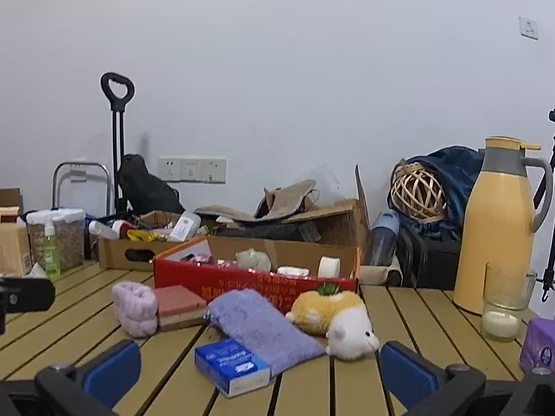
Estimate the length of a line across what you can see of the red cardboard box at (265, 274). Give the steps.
Real size ≈ 32.0 cm
Opposite edges: (153, 267), (357, 281)
Size in pixels = √((357 - 153)² + (281 - 267)²) = 204 px
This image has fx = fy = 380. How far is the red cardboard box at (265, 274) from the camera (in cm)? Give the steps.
Distance from the camera = focal length · real size / size in pixels = 380 · 32.0 / 204 = 59.6 cm
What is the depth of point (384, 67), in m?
1.14
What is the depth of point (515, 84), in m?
1.07
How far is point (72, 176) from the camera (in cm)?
140.7
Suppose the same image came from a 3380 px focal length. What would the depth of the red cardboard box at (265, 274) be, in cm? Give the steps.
Distance from the camera = focal length · real size / size in pixels = 3380 · 32.0 / 204 = 530.2 cm
